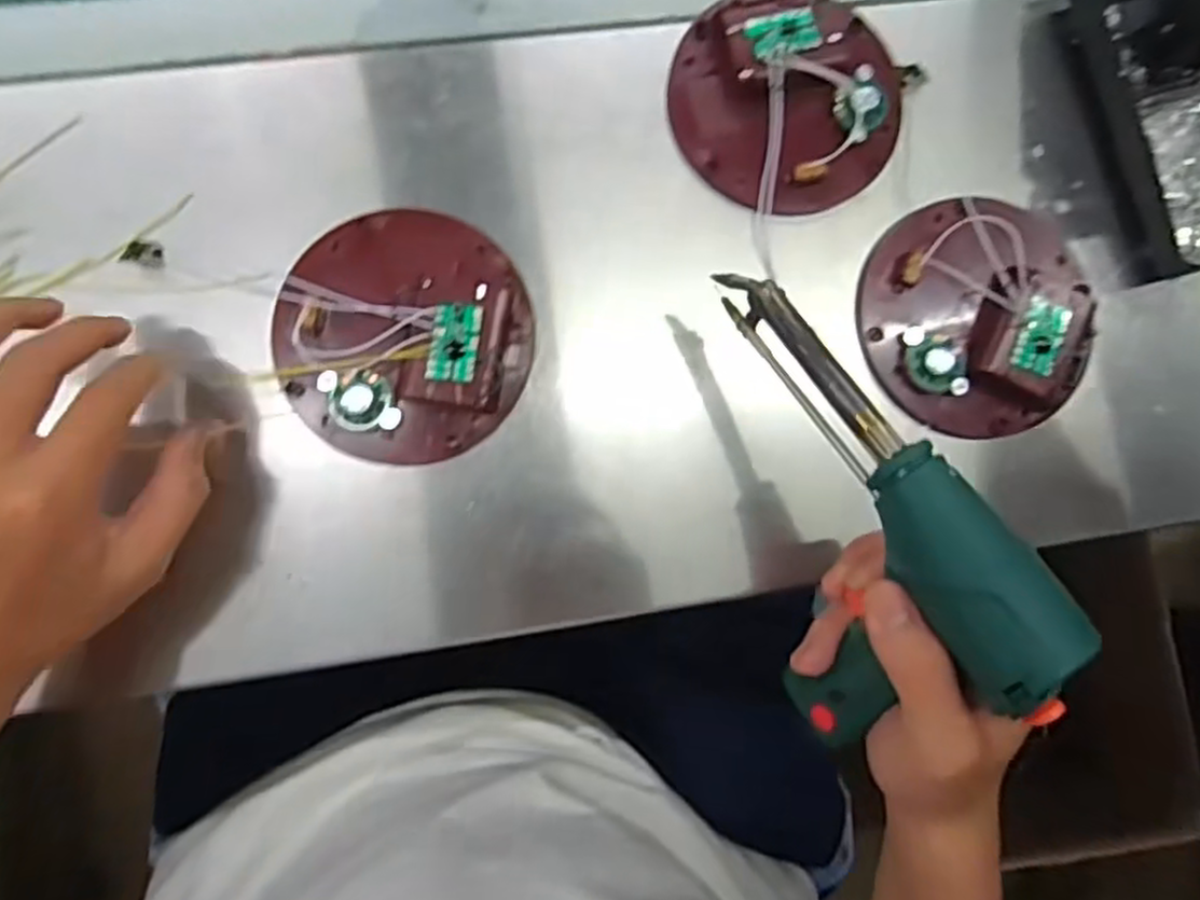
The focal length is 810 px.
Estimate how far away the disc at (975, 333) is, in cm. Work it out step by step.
Endpoints: (975, 196), (975, 440)
Real size ≈ 12.1 cm
Size in pixels = 440 − 196 = 244 px
Distance = focal length × real size / size in pixels = 810 × 12.1 / 244 = 40.2 cm
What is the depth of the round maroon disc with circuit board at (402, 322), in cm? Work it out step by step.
Endpoints: (270, 337), (536, 337)
Real size ≈ 12.6 cm
Size in pixels = 536 − 270 = 266 px
Distance = focal length × real size / size in pixels = 810 × 12.6 / 266 = 38.4 cm
